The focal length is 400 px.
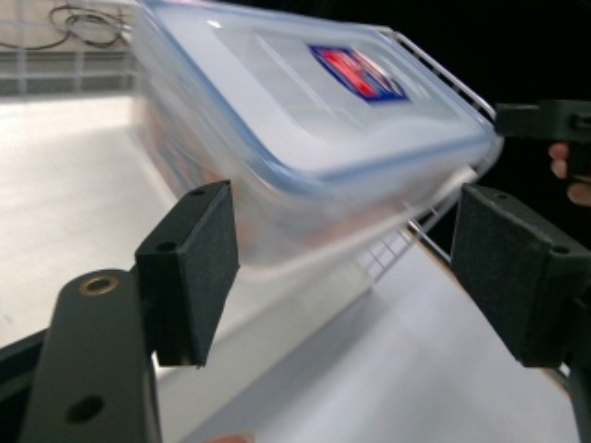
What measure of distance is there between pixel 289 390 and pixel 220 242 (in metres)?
0.311

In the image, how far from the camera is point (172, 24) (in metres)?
0.179

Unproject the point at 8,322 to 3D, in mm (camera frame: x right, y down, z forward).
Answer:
(-211, 74, 307)

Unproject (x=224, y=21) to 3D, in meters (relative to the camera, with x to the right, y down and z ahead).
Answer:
(-0.037, -0.105, 0.211)

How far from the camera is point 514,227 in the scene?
0.085 metres

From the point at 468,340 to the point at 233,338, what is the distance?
320 millimetres

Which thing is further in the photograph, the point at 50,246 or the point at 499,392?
the point at 499,392

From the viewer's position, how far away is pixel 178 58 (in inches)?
6.60

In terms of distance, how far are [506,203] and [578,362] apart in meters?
0.037

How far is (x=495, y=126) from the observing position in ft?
0.939

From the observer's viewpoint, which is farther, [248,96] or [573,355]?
[248,96]

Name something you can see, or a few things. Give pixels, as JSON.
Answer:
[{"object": "container", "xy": [316, 139]}]

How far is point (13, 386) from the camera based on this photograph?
0.068 meters

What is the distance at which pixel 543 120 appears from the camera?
25.4cm

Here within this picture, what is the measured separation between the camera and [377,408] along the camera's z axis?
395 mm

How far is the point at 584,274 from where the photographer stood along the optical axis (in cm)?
7.4

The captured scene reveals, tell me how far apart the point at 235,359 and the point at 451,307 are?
32.5 cm
